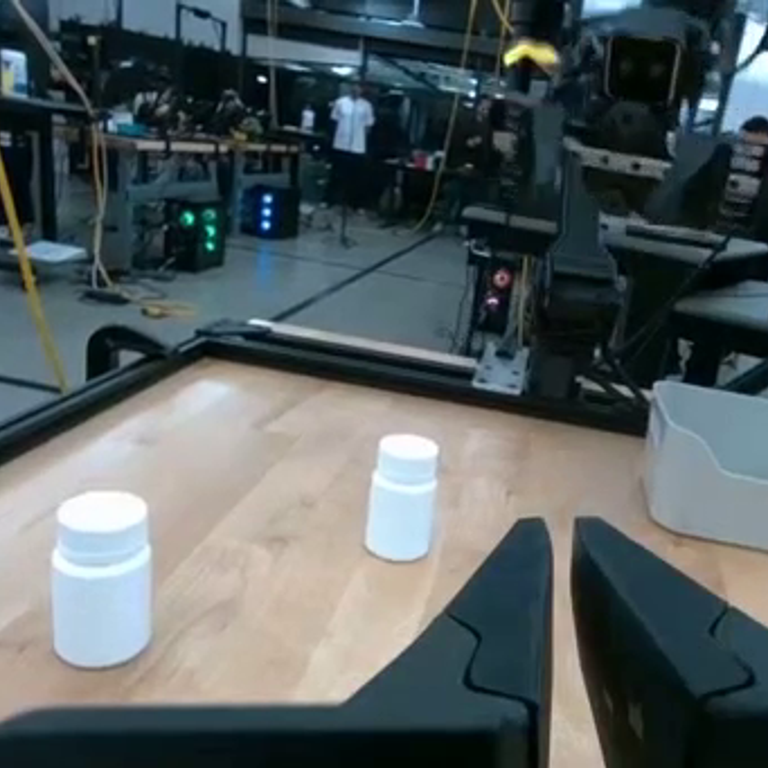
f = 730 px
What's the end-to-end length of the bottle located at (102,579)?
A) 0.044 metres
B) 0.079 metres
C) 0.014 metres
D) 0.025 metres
B
